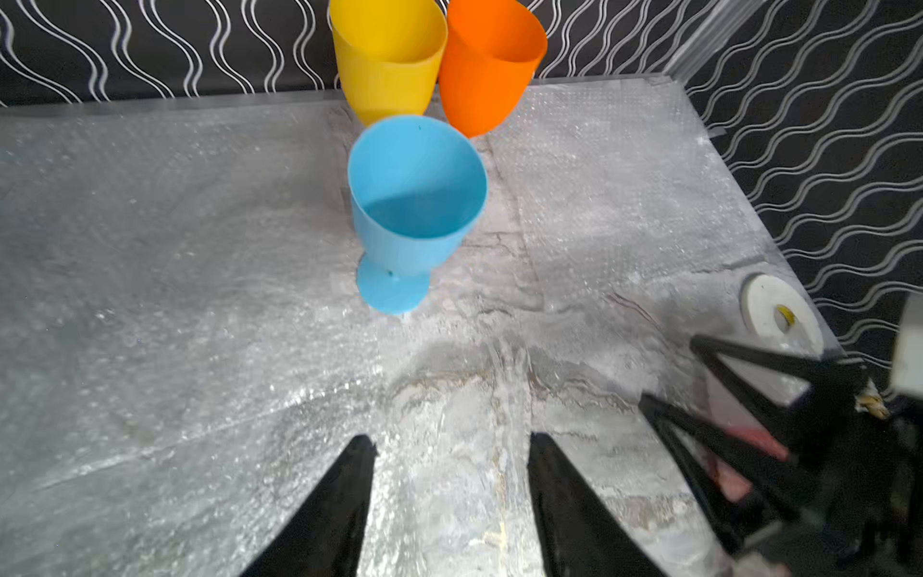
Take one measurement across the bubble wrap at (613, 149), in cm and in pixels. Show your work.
Physical span ≈ 32.0 cm
Opposite edges: (589, 82), (659, 276)
Span in pixels = √((659 − 589)² + (276 − 82)²) = 206 px
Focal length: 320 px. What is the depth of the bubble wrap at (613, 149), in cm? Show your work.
Depth = focal length × physical span ÷ span in pixels = 320 × 32.0 ÷ 206 = 49.7 cm
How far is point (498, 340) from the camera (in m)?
0.34
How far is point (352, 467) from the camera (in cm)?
8.0
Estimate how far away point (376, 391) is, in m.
0.30
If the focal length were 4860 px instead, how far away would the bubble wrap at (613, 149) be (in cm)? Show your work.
Depth = focal length × physical span ÷ span in pixels = 4860 × 32.0 ÷ 206 = 755.0 cm
